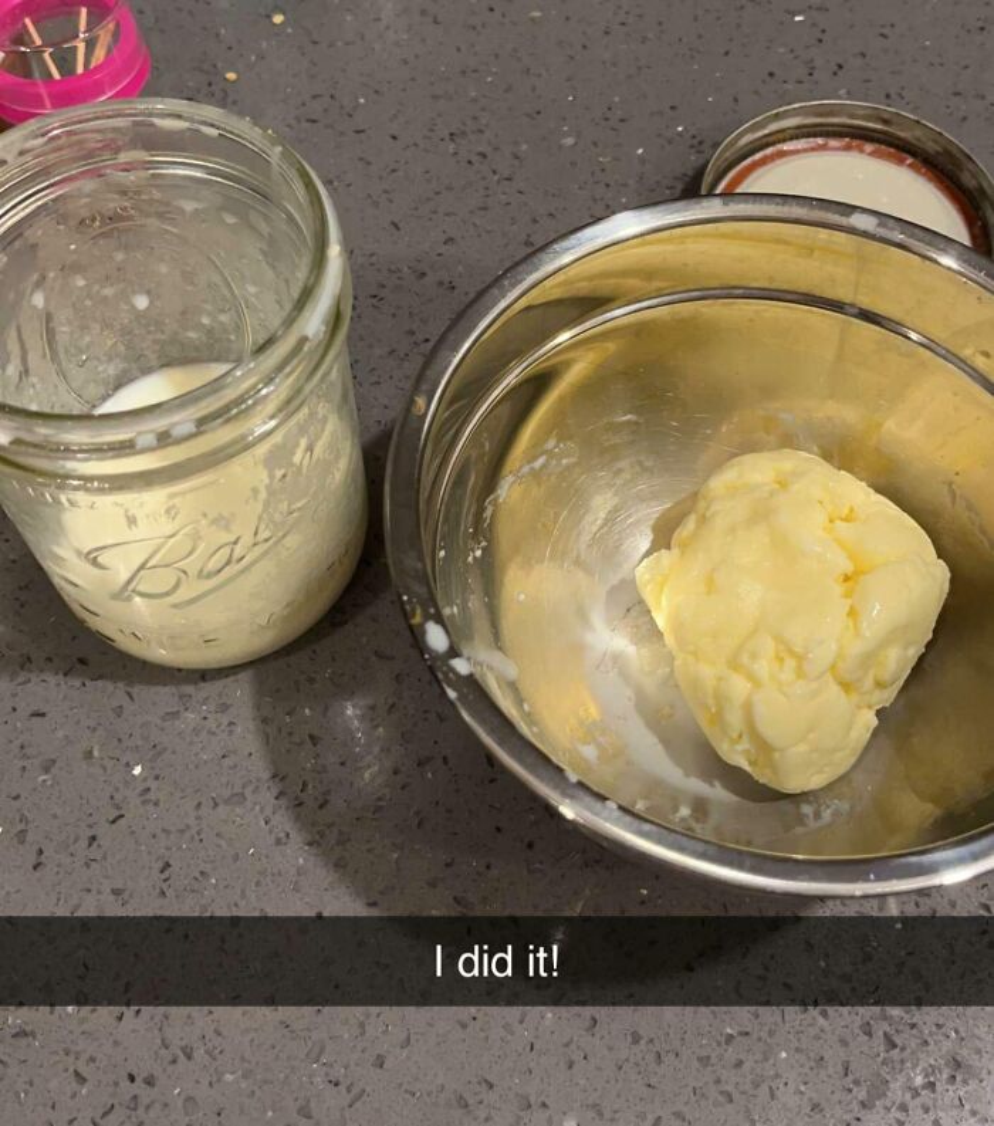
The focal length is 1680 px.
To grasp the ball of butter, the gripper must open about 3.4 inches.
